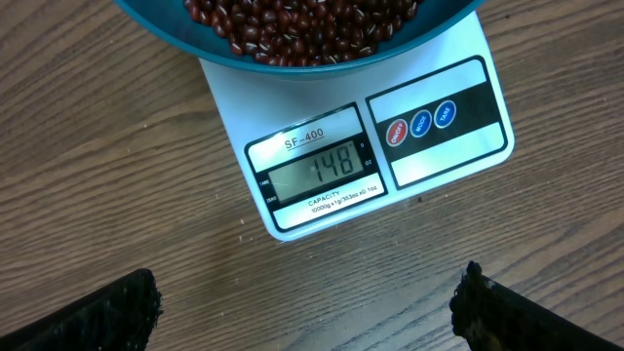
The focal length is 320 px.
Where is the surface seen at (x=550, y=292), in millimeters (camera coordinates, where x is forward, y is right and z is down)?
(196, 148, 73)

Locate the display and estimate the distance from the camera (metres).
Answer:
[322,171], 0.182 metres

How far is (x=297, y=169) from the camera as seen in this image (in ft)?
0.59

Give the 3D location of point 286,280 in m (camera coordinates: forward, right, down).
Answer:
(0.202, -0.017, 0.066)

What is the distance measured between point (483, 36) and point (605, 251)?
6.01 inches

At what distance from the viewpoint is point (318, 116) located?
178 millimetres

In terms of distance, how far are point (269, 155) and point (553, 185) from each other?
0.574ft

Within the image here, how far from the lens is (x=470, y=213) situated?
197 mm

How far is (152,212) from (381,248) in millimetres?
149

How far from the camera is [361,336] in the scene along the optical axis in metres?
0.20

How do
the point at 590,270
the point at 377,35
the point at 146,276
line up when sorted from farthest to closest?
the point at 590,270 > the point at 377,35 > the point at 146,276

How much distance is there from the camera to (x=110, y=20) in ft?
0.67

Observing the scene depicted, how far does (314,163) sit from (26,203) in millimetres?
194

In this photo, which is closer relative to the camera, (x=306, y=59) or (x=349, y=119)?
(x=306, y=59)

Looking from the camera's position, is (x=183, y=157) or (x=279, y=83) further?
(x=183, y=157)

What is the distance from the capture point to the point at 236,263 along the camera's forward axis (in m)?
0.20

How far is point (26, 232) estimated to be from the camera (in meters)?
0.21

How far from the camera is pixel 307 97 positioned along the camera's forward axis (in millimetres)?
177
